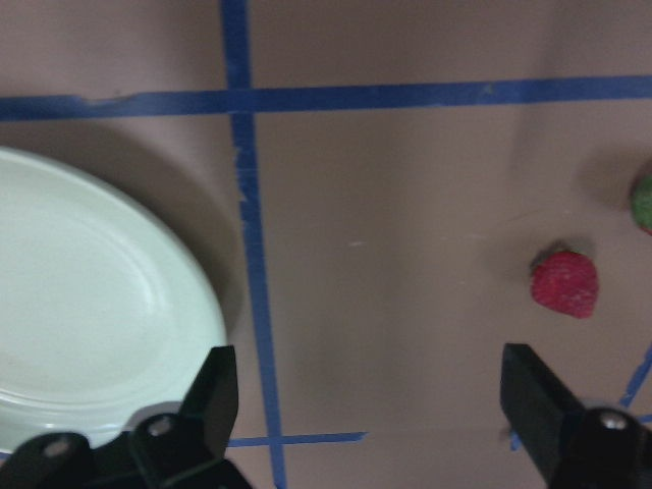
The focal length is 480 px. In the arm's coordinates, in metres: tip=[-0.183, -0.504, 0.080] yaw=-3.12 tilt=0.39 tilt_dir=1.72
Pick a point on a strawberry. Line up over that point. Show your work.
Strawberry: at (564, 287)
Spot straight below the gripper: (350, 228)
Offset right in the picture ≈ 0.100 m
Offset up in the picture ≈ -0.024 m
Picture right, in the arm's axes = (cos(yaw), sin(yaw)) = (cos(-3.12), sin(-3.12)) = (-1.000, -0.022)
Picture up, in the arm's axes = (-sin(yaw), cos(yaw)) = (0.022, -1.000)
Move = offset right × picture right + offset up × picture up = 0.100 × (-1.000, -0.022) + (-0.024) × (0.022, -1.000) = (-0.101, 0.022) m
Goal = tip + move = (-0.183, -0.504) + (-0.101, 0.022) = (-0.284, -0.482) m
Distance to move = √((-0.101)² + 0.022²) = 0.103 m
Lined up before moving (within 0.02 m)? 0.103 ≥ 0.02, so no
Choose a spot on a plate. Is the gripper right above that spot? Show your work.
Plate: at (112, 323)
Spot straight below the gripper: (350, 228)
Offset right in the picture ≈ -0.124 m
Offset up in the picture ≈ -0.046 m
Picture right, in the arm's axes = (cos(yaw), sin(yaw)) = (cos(-3.12), sin(-3.12)) = (-1.000, -0.022)
Picture up, in the arm's axes = (-sin(yaw), cos(yaw)) = (0.022, -1.000)
Move = offset right × picture right + offset up × picture up = -0.124 × (-1.000, -0.022) + (-0.046) × (0.022, -1.000) = (0.123, 0.049) m
Goal = tip + move = (-0.183, -0.504) + (0.123, 0.049) = (-0.060, -0.455) m
Distance to move = √(0.123² + 0.049²) = 0.132 m
Lined up (within 0.02 m)? 0.132 ≥ 0.02, so no
